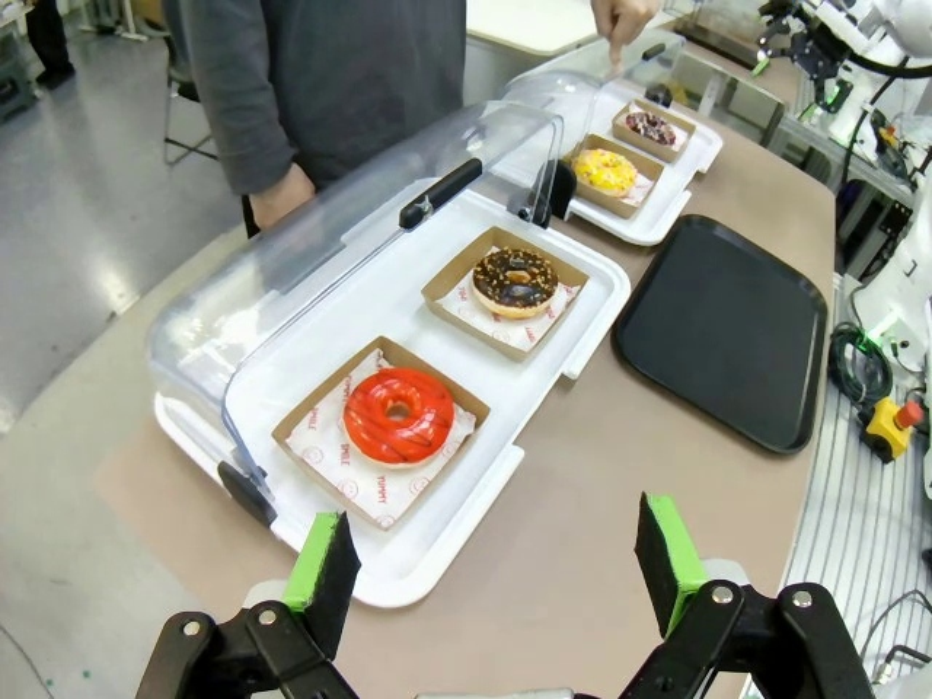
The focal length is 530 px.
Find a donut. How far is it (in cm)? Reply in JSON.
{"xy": [399, 411], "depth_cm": 45.0}
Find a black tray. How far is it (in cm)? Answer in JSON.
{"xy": [720, 324], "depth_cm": 60.5}
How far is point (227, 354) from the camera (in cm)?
28.2
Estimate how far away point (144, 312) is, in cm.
165.5
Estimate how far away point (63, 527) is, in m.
1.18
